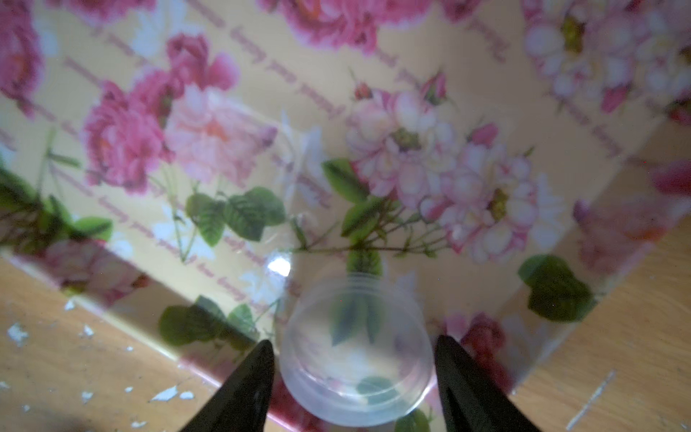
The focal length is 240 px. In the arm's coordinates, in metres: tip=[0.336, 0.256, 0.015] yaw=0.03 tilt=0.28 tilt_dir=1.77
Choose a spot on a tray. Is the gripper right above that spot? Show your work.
Tray: at (261, 94)
Going straight down, the gripper lands at: (351, 351)
Offset right in the image ≈ -0.030 m
Offset up in the image ≈ 0.089 m
Image right, in the arm's axes = (cos(yaw), sin(yaw)) = (cos(0.03), sin(0.03)) = (1.000, 0.030)
Image up, in the arm's axes = (-sin(yaw), cos(yaw)) = (-0.030, 1.000)
Move = offset right · image right + offset up · image up = -0.030 · (1.000, 0.030) + 0.089 · (-0.030, 1.000) = (-0.033, 0.088) m
New position = tip + move = (0.336, 0.256) + (-0.033, 0.088) = (0.303, 0.344) m
Distance to move = √((-0.033)² + 0.088²) = 0.094 m
Lined up (within 0.02 m)? 0.094 ≥ 0.02, so no
